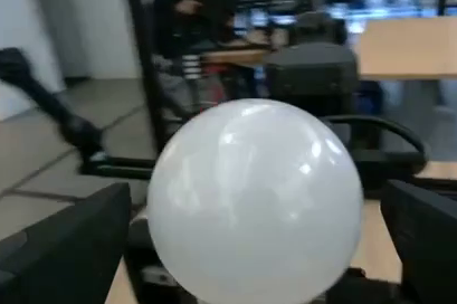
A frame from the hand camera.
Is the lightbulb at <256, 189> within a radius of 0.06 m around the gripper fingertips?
Yes
